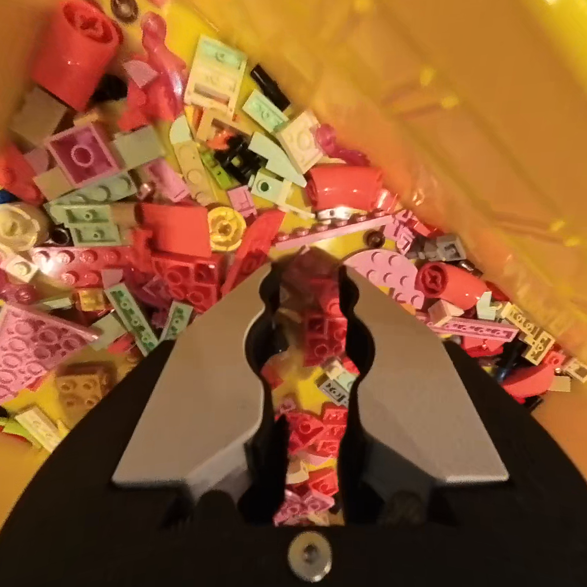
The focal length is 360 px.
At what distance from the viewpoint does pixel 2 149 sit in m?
0.127

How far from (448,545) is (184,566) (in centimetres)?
3.7

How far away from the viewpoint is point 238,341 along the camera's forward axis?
0.095 m

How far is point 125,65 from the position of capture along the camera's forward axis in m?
0.122

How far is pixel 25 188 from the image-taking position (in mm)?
131

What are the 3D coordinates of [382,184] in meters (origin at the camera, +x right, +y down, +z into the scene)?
(0.037, -0.043, 0.145)

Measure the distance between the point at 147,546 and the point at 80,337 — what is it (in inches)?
4.56

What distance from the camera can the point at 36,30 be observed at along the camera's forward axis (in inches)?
4.25

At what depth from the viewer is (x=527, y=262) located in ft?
0.378

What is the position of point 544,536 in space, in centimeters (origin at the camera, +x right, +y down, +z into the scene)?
(3.9, 3.8, 5.2)

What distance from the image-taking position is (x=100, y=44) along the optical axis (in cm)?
11.2

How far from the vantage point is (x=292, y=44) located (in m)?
0.099

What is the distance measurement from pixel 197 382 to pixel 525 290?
131 millimetres

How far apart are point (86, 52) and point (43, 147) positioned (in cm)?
3.4

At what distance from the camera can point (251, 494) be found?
17.7cm

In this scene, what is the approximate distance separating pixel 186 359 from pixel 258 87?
0.099 metres

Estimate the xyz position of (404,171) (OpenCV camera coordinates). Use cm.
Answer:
(3.7, -4.0, 12.0)
